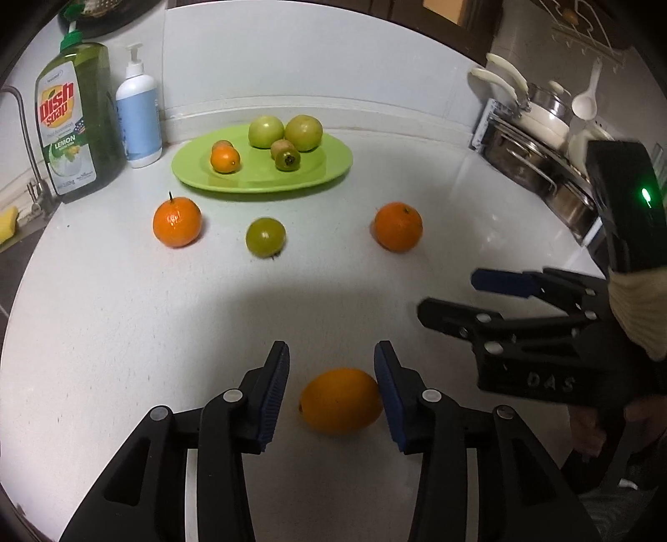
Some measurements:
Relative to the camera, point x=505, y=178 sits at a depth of 18.5 inches.
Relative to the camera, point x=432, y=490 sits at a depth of 1.5 inches.
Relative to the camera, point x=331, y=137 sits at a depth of 12.9 inches.
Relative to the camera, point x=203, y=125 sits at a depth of 12.7 inches.
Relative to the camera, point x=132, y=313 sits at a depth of 5.3 inches.
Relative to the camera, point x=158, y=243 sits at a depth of 7.0 inches.
